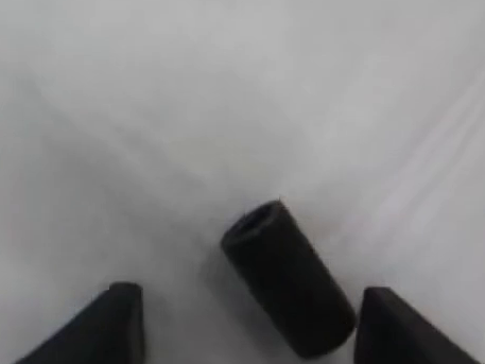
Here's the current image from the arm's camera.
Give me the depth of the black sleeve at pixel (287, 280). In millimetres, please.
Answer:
Depth: 109 millimetres.
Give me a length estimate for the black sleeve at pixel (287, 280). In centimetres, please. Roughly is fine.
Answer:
around 3 centimetres
